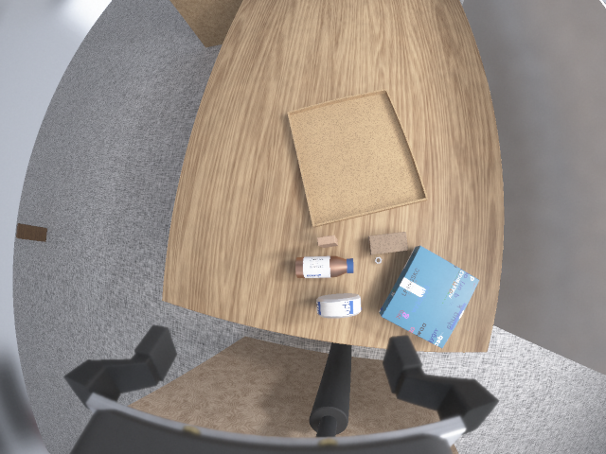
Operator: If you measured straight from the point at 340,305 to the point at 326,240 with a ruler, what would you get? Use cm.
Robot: roughly 12 cm
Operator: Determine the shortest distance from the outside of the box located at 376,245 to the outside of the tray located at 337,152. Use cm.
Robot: roughly 5 cm
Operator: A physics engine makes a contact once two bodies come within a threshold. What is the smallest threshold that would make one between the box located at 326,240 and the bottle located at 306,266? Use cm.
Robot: roughly 2 cm
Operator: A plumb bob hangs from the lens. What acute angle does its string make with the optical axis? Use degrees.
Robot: roughly 13 deg
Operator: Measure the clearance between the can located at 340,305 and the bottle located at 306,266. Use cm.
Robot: roughly 4 cm
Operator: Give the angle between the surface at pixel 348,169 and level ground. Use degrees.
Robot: roughly 0 deg
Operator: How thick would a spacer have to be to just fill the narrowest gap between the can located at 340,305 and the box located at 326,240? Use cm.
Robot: roughly 10 cm
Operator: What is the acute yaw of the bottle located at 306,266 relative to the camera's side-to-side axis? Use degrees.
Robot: roughly 2 deg
